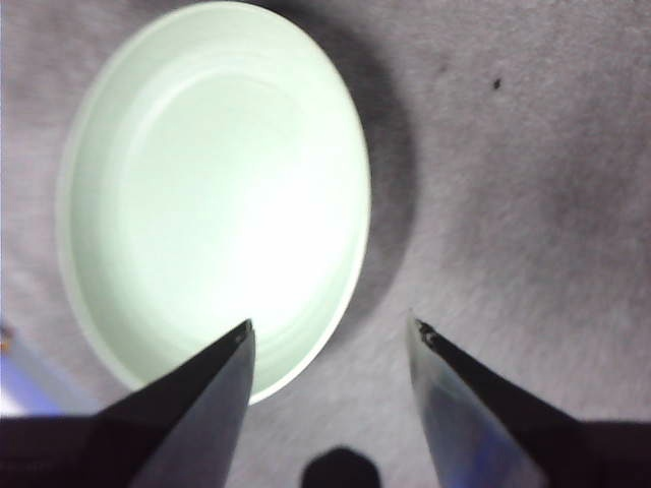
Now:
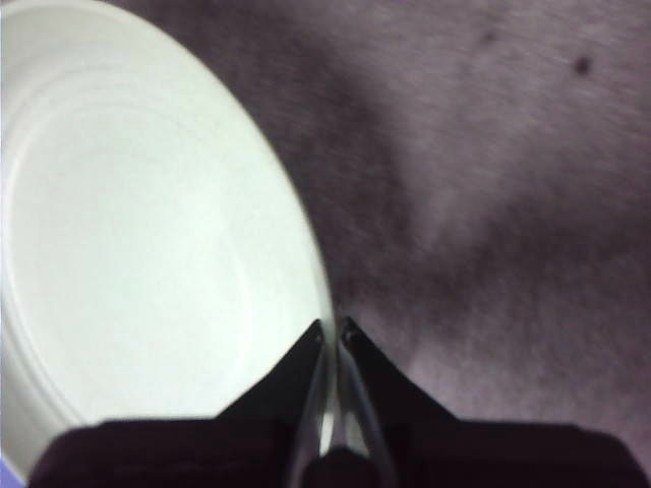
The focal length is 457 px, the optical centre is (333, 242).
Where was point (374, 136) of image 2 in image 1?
[375, 131]
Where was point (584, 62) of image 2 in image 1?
[497, 81]
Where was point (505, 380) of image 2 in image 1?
[459, 281]
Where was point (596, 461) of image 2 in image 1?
on the gripper
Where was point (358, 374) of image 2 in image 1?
on the gripper
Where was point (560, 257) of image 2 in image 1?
[489, 198]
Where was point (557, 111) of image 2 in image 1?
[484, 110]
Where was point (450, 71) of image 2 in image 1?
[421, 90]
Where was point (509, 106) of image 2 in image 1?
[456, 109]
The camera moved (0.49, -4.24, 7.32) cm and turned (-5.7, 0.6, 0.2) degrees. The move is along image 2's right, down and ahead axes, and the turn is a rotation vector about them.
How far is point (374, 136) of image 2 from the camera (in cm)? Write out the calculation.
In image 1: (375, 131)
Lens distortion: small
Without the rotation = (375, 131) rotated by (5.7, -0.6, -0.2) degrees = (371, 81)
Parallax in y = 81 - 136 = -55 px
Pixels from centre = 81 - 242 = -161 px
Depth = (focal length × move down - pixels from centre × move ahead) / parallax = (457 × (-4.24) - (-161) × 7.32) / (-55) = (-1937.68 - (-1178.52)) / (-55) = -759.16 / (-55) = 13.8 cm
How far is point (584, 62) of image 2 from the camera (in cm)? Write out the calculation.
In image 1: (497, 81)
Lens distortion: small
Without the rotation = (497, 81) rotated by (5.7, -0.6, -0.2) degrees = (498, 28)
Parallax in x = 498 - 584 = -86 px
Pixels from centre = 498 - 333 = 165 px
Depth = (focal length × move right - pixels from centre × move ahead) / parallax = (457 × 0.49 - 165 × 7.32) / (-86) = (223.93 - 1207.8) / (-86) = -983.87 / (-86) = 11.4 cm
